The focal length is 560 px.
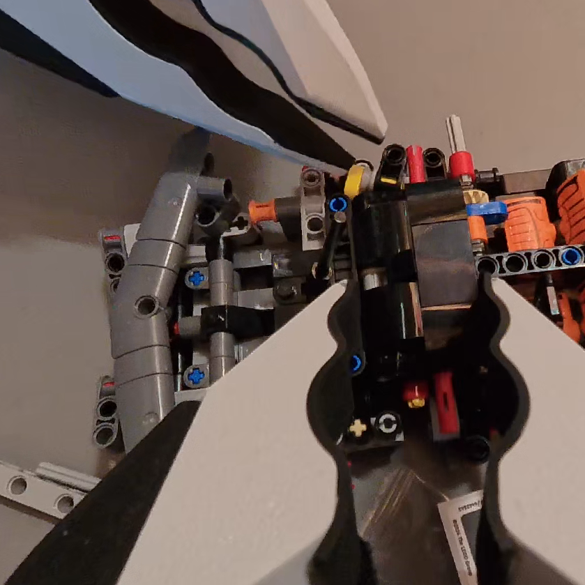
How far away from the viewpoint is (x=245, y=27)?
0.145m

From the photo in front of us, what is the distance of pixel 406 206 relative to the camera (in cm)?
15.4

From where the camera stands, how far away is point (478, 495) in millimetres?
155

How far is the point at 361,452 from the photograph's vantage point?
17.0cm
